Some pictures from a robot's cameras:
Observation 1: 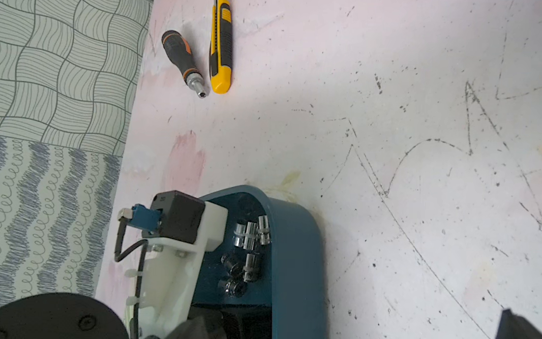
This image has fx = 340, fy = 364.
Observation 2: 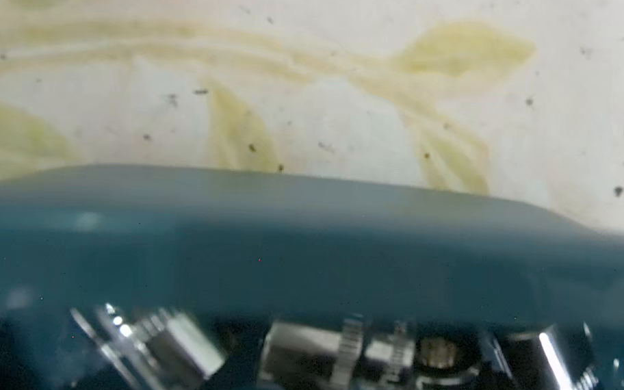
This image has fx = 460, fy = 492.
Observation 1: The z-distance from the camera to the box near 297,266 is 26.7 cm.
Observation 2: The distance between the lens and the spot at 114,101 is 9.4 cm.
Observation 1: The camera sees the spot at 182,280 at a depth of 25.8 cm.
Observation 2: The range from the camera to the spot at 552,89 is 9.0 cm.
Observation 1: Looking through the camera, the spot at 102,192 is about 76.8 cm away.
